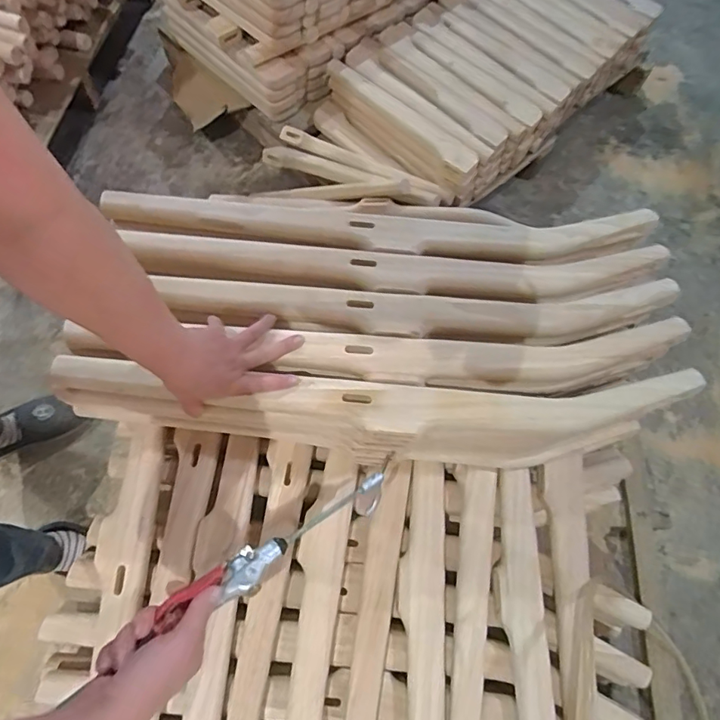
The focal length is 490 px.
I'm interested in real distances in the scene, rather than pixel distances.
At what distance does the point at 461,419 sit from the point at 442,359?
79 millimetres

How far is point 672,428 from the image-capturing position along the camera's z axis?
1.062 metres

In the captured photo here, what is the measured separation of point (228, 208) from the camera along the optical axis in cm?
67.9

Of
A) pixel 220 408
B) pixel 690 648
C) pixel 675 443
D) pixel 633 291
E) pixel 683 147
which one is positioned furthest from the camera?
pixel 683 147

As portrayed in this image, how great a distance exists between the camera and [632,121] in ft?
4.696

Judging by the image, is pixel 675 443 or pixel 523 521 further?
pixel 675 443

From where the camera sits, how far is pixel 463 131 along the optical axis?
1074 millimetres

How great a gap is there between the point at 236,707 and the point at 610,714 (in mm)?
468

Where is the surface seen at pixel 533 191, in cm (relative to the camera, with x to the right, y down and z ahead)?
(47.0, -45.5, 133.5)

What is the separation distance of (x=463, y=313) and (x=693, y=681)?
769 millimetres

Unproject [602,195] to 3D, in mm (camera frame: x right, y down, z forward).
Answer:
(663, -450, 1348)

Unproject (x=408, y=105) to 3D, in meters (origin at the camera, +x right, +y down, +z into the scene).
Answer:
(0.107, -0.563, 1.093)

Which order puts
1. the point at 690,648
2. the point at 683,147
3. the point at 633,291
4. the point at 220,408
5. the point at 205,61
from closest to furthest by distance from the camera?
the point at 220,408, the point at 633,291, the point at 690,648, the point at 205,61, the point at 683,147

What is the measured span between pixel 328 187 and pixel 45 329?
2.300 feet

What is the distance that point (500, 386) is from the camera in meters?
0.624

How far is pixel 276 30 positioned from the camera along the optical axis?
1036 millimetres

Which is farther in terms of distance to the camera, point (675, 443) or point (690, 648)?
point (675, 443)

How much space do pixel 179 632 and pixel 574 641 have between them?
499mm

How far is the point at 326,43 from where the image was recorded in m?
1.139

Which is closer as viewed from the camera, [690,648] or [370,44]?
[690,648]

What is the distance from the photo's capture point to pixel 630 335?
2.063ft

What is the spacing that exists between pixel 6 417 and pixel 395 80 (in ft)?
3.496

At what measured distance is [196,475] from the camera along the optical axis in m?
0.694
